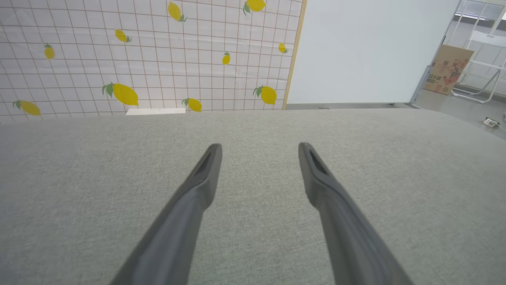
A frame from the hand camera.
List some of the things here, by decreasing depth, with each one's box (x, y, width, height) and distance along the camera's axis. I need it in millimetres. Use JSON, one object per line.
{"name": "cardboard box", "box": [424, 45, 50, 50], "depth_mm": 1809}
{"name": "white board", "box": [287, 0, 172, 104], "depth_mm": 1041}
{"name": "white board", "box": [125, 108, 60, 7], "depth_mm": 747}
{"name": "lemon print curtain", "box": [0, 0, 302, 124], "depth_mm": 608}

